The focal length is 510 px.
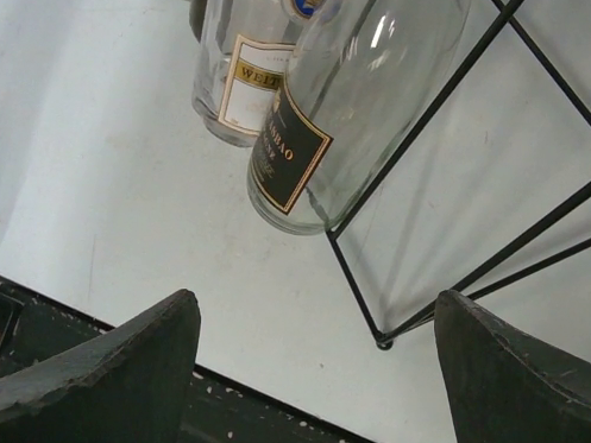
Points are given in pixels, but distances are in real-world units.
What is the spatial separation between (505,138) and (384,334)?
16.6cm

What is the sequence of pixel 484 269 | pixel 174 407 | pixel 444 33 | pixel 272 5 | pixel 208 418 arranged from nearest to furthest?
1. pixel 174 407
2. pixel 444 33
3. pixel 272 5
4. pixel 484 269
5. pixel 208 418

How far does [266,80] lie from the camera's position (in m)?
0.339

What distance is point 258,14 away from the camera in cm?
30.8

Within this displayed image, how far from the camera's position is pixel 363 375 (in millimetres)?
363

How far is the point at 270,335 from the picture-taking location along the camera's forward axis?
0.399m

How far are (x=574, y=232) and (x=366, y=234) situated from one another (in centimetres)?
14.3

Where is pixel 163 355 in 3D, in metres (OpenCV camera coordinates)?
(-0.030, 0.031, 0.119)

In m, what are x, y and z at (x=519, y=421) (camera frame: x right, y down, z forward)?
(0.038, 0.034, 0.084)

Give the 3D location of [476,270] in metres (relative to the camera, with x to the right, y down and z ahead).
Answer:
(0.120, 0.032, 0.334)

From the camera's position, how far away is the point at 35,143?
56.1 centimetres

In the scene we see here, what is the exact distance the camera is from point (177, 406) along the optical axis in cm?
12.9

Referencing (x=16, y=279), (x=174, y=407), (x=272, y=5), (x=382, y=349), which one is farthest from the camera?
(x=16, y=279)

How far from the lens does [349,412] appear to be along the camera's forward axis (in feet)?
1.182

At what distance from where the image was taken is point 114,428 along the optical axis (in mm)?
91

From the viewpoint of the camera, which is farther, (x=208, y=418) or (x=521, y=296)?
(x=208, y=418)

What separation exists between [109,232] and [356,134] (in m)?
0.298

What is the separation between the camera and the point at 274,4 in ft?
0.985

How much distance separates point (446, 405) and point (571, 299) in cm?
10.8

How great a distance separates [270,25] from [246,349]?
239 millimetres

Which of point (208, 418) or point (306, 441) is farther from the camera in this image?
point (208, 418)

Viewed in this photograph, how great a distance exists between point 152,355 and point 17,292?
473 mm

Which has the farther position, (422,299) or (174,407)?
(422,299)
